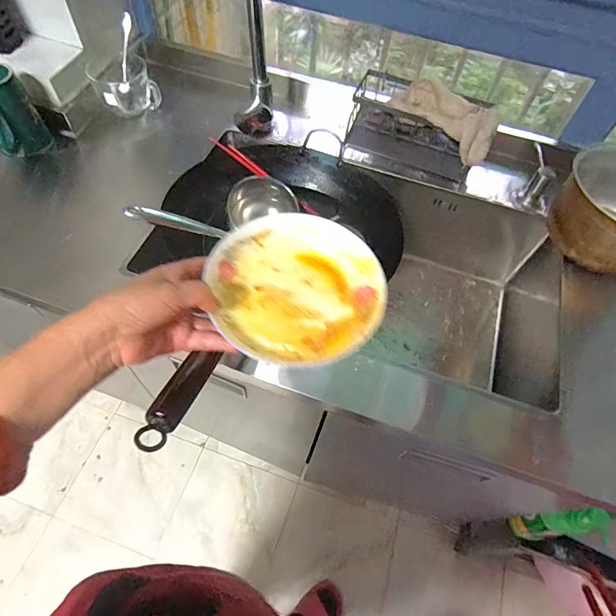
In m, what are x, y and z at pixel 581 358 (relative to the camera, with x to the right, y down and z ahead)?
(0.479, 0.089, 0.719)

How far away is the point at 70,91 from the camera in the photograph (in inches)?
28.57

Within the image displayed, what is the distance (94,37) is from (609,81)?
89.1cm

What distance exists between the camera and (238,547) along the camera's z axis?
3.699 ft

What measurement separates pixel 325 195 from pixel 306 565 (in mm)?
990

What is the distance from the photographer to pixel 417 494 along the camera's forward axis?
1.201 meters

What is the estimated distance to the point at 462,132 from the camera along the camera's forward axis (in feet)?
2.150

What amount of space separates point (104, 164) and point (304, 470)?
949 millimetres

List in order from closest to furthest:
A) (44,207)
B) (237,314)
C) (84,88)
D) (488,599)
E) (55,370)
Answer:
(55,370), (237,314), (84,88), (44,207), (488,599)

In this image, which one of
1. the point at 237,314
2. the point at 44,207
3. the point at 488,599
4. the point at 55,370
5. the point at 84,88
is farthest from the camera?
the point at 488,599

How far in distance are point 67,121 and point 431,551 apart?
1.338 m

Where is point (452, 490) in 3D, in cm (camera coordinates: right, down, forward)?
(41.7, 52.7, 118.7)

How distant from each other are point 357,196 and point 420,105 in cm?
18.8

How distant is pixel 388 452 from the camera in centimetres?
124.0

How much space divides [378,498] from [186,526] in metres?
0.553

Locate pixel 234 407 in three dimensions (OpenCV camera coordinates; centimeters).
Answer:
(-22.7, 30.9, 127.6)

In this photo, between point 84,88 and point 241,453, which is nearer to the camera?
point 84,88

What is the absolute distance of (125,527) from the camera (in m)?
1.136

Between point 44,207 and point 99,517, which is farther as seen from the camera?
point 99,517

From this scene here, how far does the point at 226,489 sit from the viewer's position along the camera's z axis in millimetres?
1182

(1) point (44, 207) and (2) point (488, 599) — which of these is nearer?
(1) point (44, 207)

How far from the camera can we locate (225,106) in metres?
0.880

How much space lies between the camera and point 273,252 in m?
0.430
